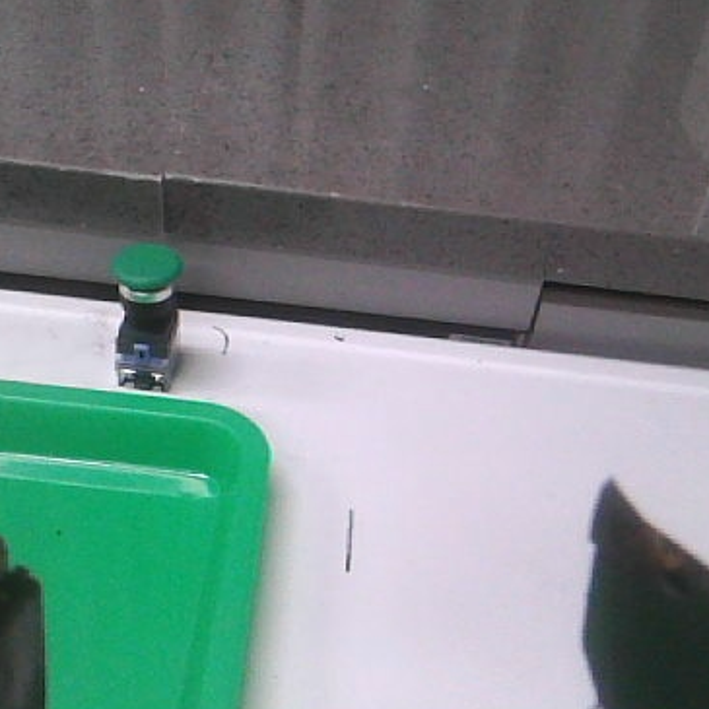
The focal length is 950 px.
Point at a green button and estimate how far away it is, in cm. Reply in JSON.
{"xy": [144, 269], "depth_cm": 49.9}
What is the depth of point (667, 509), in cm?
49.0
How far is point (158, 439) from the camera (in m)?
0.478
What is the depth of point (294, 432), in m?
0.517
